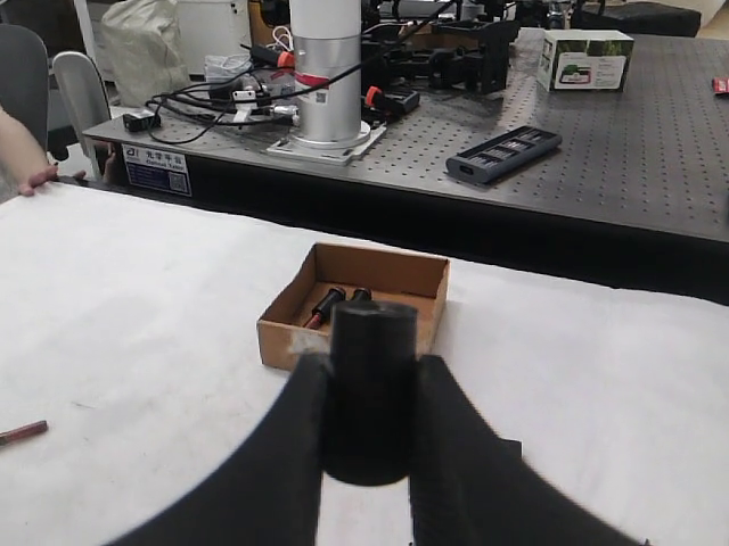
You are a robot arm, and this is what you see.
Assess if the held sleeve seen at column 371, row 334 is at a larger distance from the camera than the spot at column 330, row 150.
[A] No
[B] Yes
A
Assess if the spot at column 576, row 42 is at a larger distance from the camera than the spot at column 654, row 270.
[A] No
[B] Yes
B
Assess if the spot at column 537, row 52 is at a larger distance from the camera than the spot at column 616, row 121.
[A] No
[B] Yes
B
Assess if the spot at column 524, row 329 is at a larger distance from the camera than the spot at column 138, row 173.
[A] Yes
[B] No
B
